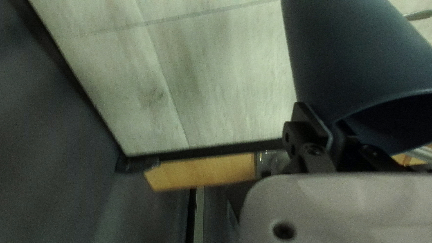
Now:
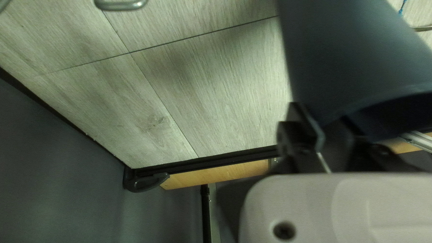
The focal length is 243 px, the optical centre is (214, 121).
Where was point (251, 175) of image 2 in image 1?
[238, 180]
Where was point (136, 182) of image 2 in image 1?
[128, 166]
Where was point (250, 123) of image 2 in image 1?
[237, 109]
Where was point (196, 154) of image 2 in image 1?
[187, 142]
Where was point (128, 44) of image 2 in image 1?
[146, 14]
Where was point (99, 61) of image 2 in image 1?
[121, 28]
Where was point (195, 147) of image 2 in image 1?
[187, 133]
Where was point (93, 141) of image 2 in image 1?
[98, 117]
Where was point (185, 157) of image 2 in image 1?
[177, 144]
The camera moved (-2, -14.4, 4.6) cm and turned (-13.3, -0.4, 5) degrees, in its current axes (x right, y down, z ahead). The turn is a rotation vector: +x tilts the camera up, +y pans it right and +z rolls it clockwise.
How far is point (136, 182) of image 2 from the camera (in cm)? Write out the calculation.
Same point in image 1: (128, 166)
Lens distortion: small
With the camera's turn undone = (128, 166) rotated by (13.3, 0.4, -5) degrees = (133, 116)
Disparity in y = 116 − 182 = -66 px
Pixels from centre = 116 − 121 = -5 px
Depth = (focal length × move down − pixels from centre × move ahead) ÷ disparity = (243 × (-14.4) − (-5) × 4.6) ÷ (-66) = (-3499.2 − (-23)) ÷ (-66) = -3476.2 ÷ (-66) = 52.7 cm
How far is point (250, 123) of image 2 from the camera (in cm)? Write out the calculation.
Same point in image 1: (237, 109)
Lens distortion: small
With the camera's turn undone = (237, 109) rotated by (13.3, 0.4, -5) degrees = (236, 49)
Disparity in y = 49 − 123 = -74 px
Pixels from centre = 49 − 121 = -72 px
Depth = (focal length × move down − pixels from centre × move ahead) ÷ disparity = (243 × (-14.4) − (-72) × 4.6) ÷ (-74) = (-3499.2 − (-331.2)) ÷ (-74) = -3168 ÷ (-74) = 42.8 cm
